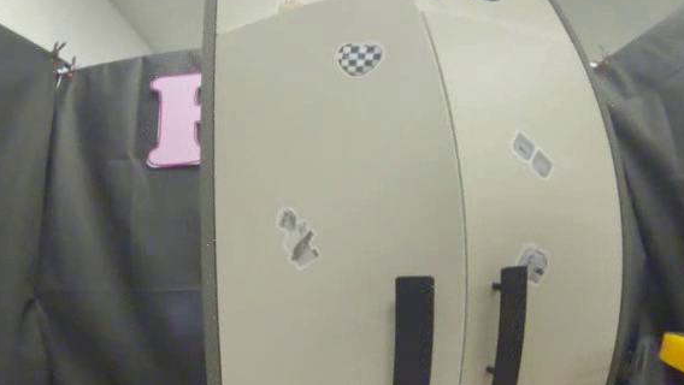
<question>What's the camera depth reading for the cabinet at (535, 155)?</question>
<answer>0.400 m</answer>
<question>What's the camera depth reading for pixel (170, 372)?</question>
<answer>0.859 m</answer>
<question>What's the camera depth reading for pixel (276, 28)?</question>
<answer>0.436 m</answer>
